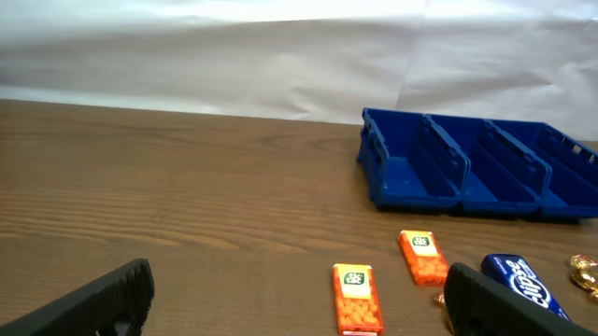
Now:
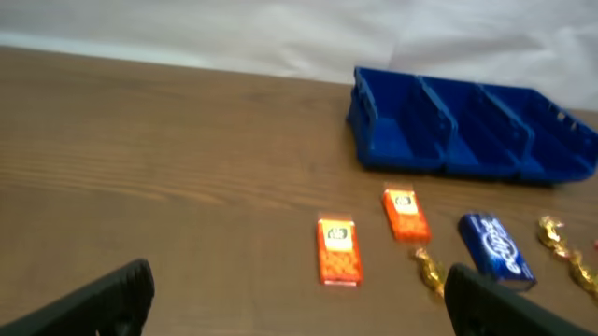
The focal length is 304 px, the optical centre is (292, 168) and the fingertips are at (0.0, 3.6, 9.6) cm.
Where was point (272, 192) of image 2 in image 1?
[285, 235]
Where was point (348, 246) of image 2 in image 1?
[366, 292]
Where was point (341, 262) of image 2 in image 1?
[360, 310]
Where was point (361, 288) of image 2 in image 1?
out of view
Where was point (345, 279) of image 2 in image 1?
[364, 329]
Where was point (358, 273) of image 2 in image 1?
[378, 322]
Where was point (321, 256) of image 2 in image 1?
[338, 303]
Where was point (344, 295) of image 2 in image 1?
out of view
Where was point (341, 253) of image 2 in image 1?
[359, 300]
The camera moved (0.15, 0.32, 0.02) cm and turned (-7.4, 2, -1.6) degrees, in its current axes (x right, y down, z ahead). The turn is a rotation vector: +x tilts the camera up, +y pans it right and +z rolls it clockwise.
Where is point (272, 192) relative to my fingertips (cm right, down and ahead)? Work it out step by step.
Same point in image 1: (285, 235)
Lens distortion: small
With the camera's turn undone = (285, 235) rotated by (7.4, -2, 1.6) degrees = (273, 194)
Parallax in y = 194 − 192 = 2 px, too small to triangulate
Depth ≈ 35.1 cm
Right of the camera = (x − centre x) × depth ÷ focal length = (272 − 292) × 35.1 ÷ 304 = -2.3 cm
Down from the camera = (y − centre y) × depth ÷ focal length = (192 − 168) × 35.1 ÷ 304 = 2.8 cm
From the fingertips = (right, down, depth) − fingertips = (-2.3, 2.8, 35.1) − (0.0, 3.6, 9.6) = (-2.3, -0.8, 25.5) cm
Between the fingers? no
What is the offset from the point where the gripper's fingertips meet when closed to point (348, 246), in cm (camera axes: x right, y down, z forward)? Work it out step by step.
Same point in image 1: (366, 292)
Lens distortion: small
With the camera's turn undone = (366, 292) rotated by (7.4, -2, 1.6) degrees = (349, 249)
Parallax in y = 249 − 246 = 3 px, too small to triangulate
Depth ≈ 28.7 cm
Right of the camera = (x − centre x) × depth ÷ focal length = (348 − 292) × 28.7 ÷ 304 = 5.3 cm
Down from the camera = (y − centre y) × depth ÷ focal length = (246 − 168) × 28.7 ÷ 304 = 7.4 cm
From the fingertips = (right, down, depth) − fingertips = (5.3, 7.4, 28.7) − (0.0, 3.6, 9.6) = (5.3, 3.8, 19.1) cm
Between the fingers? no
